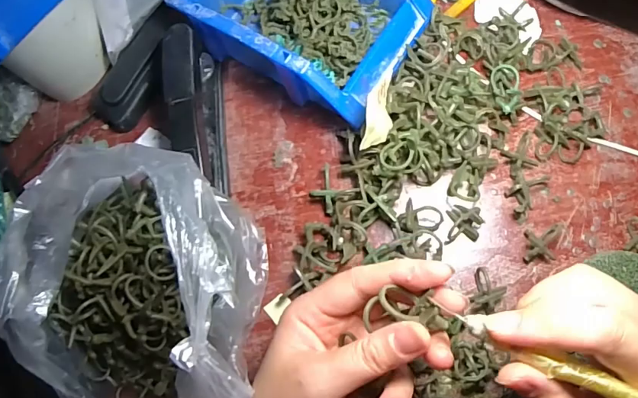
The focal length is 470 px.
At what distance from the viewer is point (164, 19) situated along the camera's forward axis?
0.373m

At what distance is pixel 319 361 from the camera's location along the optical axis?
21.4cm

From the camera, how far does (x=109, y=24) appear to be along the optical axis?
373 millimetres

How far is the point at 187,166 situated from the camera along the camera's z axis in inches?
9.97

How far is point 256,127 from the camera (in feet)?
1.234

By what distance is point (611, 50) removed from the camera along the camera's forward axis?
347 millimetres

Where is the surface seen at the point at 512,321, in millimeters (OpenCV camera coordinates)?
(74, 51, 173)

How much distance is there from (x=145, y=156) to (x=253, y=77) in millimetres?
157

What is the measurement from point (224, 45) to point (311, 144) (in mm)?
114

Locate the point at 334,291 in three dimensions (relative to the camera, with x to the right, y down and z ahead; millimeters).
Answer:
(6, 47, 235)

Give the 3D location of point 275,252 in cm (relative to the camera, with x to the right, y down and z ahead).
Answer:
(-3.3, 4.0, 34.9)

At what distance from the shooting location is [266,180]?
36.5 cm

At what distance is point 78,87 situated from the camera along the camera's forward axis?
404 mm

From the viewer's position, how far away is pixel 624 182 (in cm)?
31.8
